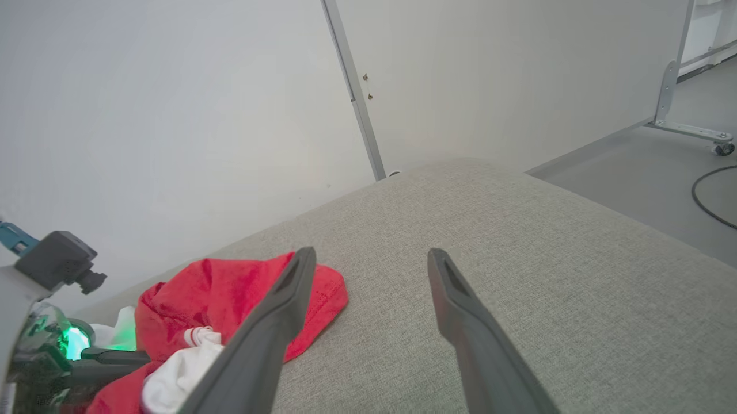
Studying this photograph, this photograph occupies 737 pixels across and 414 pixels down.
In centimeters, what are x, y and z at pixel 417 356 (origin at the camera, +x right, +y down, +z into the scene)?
(3.5, 10.2, 19.2)

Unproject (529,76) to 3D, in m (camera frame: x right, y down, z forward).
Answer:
(0.394, -0.317, 0.678)

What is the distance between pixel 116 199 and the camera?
1.544 feet

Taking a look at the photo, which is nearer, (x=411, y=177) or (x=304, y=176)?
(x=411, y=177)

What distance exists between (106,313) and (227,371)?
0.425m

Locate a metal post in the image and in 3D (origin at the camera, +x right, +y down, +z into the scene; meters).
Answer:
(354, 92), at (-0.024, -0.222, 0.549)

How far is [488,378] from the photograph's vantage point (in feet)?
0.204

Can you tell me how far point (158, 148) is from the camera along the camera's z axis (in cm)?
46.1

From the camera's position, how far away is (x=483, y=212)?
29.9cm

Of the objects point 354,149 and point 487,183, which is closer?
point 487,183

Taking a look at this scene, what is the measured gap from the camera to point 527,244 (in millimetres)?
246

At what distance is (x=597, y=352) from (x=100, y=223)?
2.224ft

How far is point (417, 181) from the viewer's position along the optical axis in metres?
0.395

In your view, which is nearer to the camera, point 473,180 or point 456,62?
point 473,180

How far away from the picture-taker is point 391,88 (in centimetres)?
59.0

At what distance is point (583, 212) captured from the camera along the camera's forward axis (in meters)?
0.259

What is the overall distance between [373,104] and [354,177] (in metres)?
0.157

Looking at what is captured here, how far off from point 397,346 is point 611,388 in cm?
12.3
